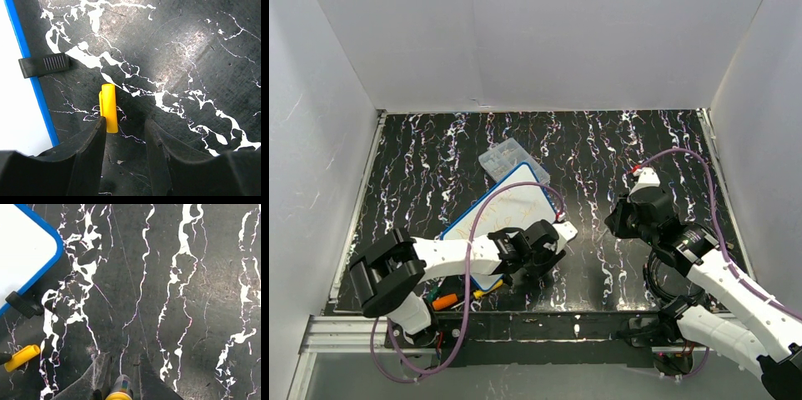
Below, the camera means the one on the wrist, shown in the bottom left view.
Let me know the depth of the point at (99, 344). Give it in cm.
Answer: Approximately 31.0 cm
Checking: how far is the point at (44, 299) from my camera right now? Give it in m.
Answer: Approximately 0.333 m
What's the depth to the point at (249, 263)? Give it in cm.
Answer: Approximately 27.2 cm
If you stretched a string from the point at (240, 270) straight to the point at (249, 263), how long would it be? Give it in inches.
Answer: Approximately 0.4 in
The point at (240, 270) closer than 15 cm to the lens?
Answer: Nope
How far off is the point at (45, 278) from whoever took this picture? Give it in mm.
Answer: Approximately 334 mm
